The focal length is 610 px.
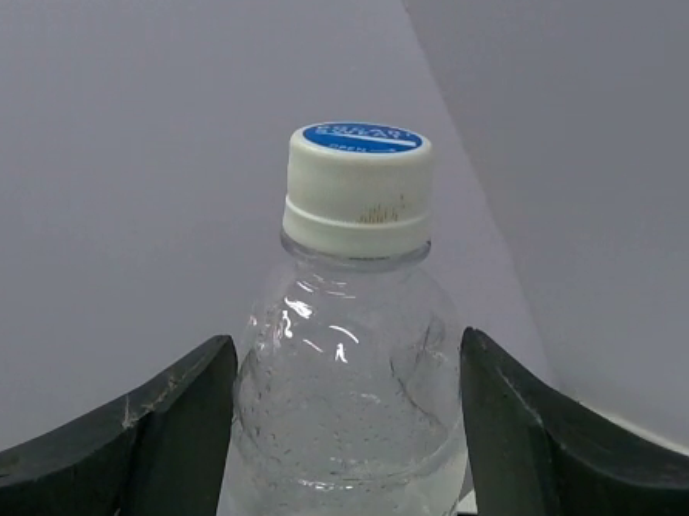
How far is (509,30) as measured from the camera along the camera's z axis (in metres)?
0.54

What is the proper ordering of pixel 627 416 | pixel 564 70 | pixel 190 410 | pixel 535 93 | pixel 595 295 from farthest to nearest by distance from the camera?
pixel 627 416 > pixel 595 295 > pixel 535 93 > pixel 564 70 > pixel 190 410

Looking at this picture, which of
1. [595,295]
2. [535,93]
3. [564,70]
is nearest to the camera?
[564,70]

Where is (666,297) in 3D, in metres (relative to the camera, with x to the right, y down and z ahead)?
(0.303, 0.037, 0.559)

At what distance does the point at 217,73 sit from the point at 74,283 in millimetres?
212

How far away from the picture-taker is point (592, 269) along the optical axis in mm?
629

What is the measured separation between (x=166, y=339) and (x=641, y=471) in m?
0.52

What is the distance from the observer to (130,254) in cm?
52.4

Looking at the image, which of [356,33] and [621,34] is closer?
[621,34]

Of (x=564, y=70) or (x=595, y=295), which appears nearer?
(x=564, y=70)

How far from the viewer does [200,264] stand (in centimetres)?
55.2

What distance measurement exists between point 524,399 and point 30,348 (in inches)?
19.55

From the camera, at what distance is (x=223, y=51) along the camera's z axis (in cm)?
52.6

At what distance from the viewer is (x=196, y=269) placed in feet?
1.81

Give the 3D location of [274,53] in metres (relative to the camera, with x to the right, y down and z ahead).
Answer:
(-0.062, -0.181, 0.547)

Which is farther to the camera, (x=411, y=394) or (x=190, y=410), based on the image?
(x=411, y=394)

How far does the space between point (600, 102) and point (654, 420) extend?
39.8 centimetres

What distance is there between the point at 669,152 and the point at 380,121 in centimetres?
26.5

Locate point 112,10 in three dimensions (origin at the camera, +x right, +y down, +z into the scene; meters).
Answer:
(-0.180, -0.192, 0.481)

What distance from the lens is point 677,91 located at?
431 mm

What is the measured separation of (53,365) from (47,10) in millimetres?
278

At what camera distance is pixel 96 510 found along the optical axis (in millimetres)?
72

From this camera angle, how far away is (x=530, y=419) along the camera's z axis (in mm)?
88
